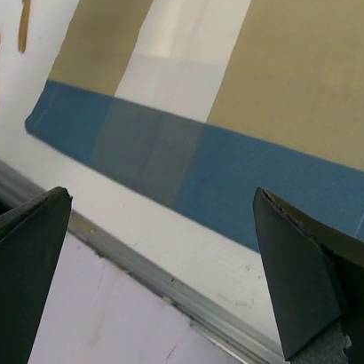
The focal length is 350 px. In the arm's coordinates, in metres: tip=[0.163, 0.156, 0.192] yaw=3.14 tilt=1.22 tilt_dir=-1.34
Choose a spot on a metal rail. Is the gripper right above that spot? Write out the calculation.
Metal rail: pixel (159, 279)
Spot straight below the gripper: (284, 223)
Gap right in the picture ≈ -0.132 m
Gap up in the picture ≈ -0.051 m
Picture right, in the arm's axes = (cos(yaw), sin(yaw)) = (cos(3.14), sin(3.14)) = (-1.000, 0.002)
Picture up, in the arm's axes = (-sin(yaw), cos(yaw)) = (-0.002, -1.000)
Move = gap right × picture right + gap up × picture up = -0.132 × (-1.000, 0.002) + (-0.051) × (-0.002, -1.000) = (0.132, 0.051) m
Goal = tip + move = (0.163, 0.156) + (0.132, 0.051) = (0.295, 0.207) m
Distance to move = √(0.132² + 0.051²) = 0.142 m
Lined up (within 0.02 m)? 0.142 ≥ 0.02, so no
